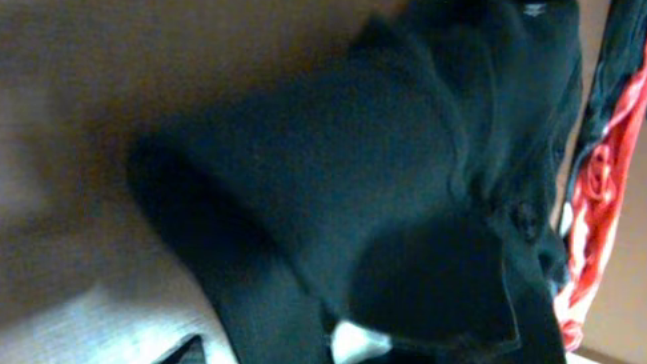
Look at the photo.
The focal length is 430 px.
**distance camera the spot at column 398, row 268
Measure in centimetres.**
Estimated at 11.8cm.

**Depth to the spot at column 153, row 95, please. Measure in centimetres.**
10.4cm from the camera.

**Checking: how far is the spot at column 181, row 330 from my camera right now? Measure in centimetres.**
About 12.2cm from the camera.

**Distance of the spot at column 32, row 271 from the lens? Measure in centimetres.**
Somewhere near 9.0cm.

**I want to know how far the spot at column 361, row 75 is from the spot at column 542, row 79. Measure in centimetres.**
They're about 7.9cm apart.

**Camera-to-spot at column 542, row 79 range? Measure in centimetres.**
The camera is 15.4cm from the spot at column 542, row 79.

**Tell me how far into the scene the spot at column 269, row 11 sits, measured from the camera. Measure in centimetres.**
12.7cm from the camera.

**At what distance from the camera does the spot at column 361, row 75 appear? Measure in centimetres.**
About 11.5cm.

